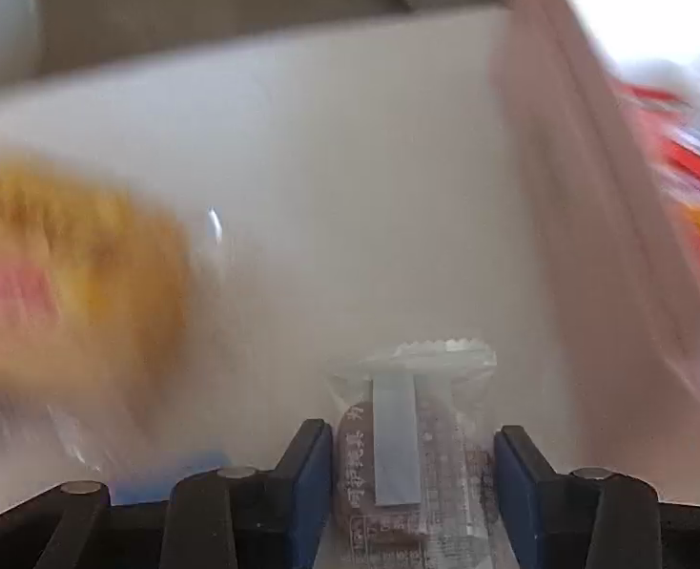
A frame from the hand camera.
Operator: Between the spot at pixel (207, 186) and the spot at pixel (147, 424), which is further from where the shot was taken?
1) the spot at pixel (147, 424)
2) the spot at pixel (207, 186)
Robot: 2
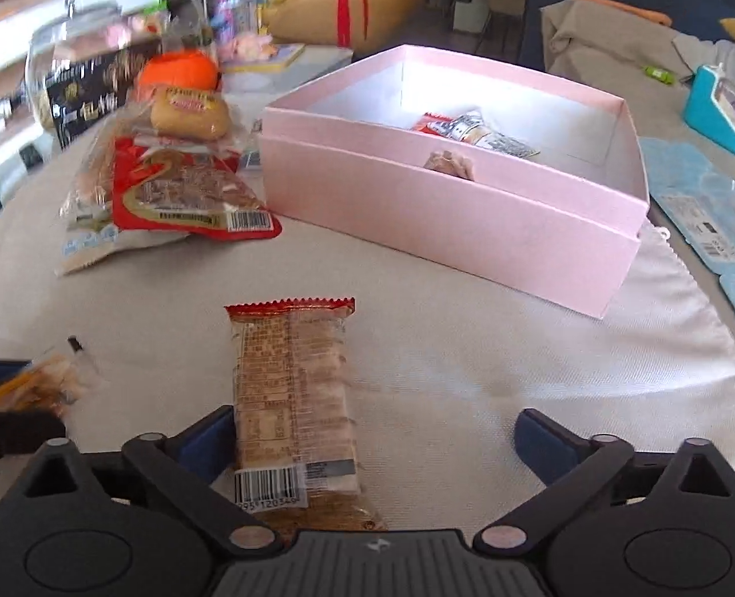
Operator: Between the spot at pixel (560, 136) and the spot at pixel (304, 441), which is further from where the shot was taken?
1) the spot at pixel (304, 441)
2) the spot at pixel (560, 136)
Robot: 2
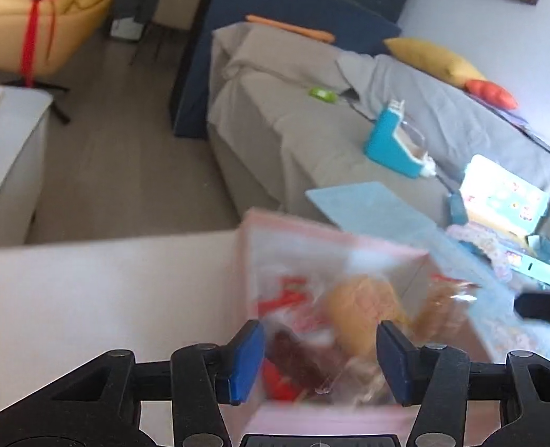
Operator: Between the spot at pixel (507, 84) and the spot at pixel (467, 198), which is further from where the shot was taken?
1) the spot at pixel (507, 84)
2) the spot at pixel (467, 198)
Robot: 1
